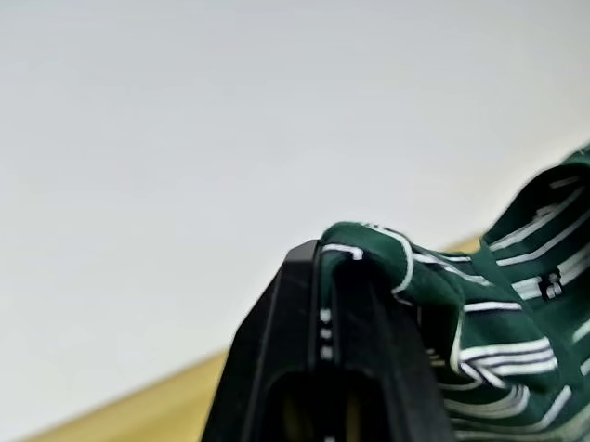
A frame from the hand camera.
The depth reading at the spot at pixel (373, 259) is 6.6cm.
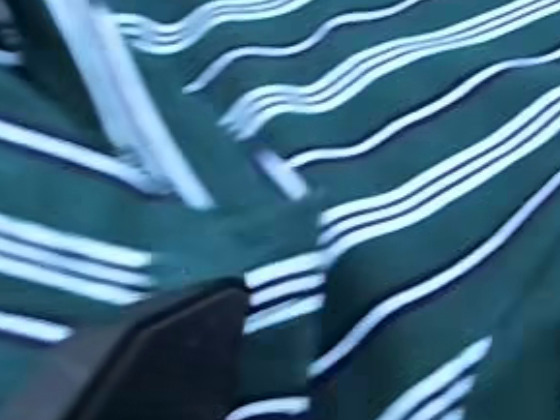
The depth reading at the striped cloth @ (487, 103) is 14.7cm.
